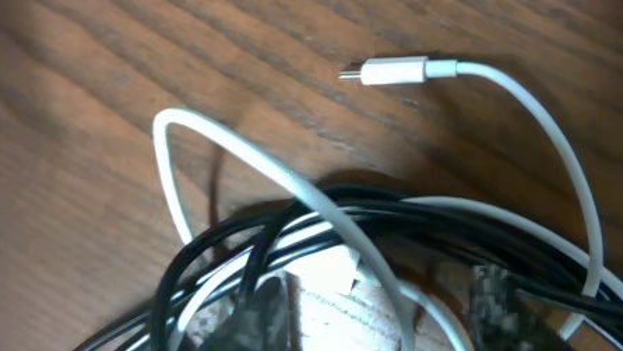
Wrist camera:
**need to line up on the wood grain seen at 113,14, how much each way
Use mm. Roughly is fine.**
left: 81 millimetres, then up: 54 millimetres

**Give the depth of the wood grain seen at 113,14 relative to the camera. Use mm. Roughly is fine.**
approximately 143 millimetres

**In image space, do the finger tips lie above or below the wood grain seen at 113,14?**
below

